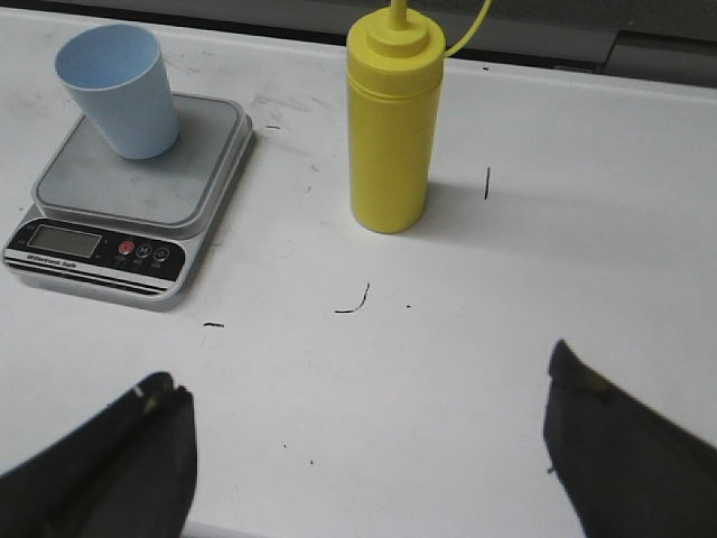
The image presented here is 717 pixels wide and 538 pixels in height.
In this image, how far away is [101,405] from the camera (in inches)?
14.91

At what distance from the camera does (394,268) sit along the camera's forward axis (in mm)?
436

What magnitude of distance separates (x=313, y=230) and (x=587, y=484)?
1.227ft

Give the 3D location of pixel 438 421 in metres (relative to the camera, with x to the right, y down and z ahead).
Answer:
(0.051, 0.110, 0.367)

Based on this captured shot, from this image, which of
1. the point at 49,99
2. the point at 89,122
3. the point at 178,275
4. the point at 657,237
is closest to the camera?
the point at 178,275

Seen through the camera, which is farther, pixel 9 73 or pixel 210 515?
pixel 9 73

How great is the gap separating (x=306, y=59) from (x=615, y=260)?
36.4cm

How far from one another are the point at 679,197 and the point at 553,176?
10.3 centimetres

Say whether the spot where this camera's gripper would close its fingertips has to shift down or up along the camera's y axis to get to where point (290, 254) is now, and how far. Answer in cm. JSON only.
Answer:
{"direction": "up", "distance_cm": 3.4}

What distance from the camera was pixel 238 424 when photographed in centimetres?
37.0

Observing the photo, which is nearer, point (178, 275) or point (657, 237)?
point (178, 275)

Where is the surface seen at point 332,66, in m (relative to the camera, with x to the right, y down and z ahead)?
(-0.032, -0.198, 0.573)

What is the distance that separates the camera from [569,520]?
332 mm

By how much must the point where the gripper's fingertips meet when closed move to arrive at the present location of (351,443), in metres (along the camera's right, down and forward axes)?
(-0.008, 0.090, 0.244)

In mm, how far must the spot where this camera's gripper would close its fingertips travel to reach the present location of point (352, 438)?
261

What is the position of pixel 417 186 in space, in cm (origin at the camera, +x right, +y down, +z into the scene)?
(4.1, -5.4, 41.5)

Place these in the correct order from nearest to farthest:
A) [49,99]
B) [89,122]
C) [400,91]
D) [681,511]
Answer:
1. [681,511]
2. [400,91]
3. [89,122]
4. [49,99]

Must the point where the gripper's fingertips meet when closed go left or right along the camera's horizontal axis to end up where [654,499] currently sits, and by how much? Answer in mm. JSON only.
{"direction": "right", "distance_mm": 40}

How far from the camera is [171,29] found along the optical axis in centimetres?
61.3

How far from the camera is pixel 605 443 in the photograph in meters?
0.091

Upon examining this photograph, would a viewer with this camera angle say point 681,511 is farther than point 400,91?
No

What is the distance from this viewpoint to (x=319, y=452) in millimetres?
358

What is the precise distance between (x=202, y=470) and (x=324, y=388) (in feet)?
0.304

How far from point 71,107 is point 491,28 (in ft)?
1.386

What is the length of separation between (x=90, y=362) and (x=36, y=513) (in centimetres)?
36.7

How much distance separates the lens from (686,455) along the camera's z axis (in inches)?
3.04

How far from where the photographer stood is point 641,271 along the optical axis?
1.405 ft
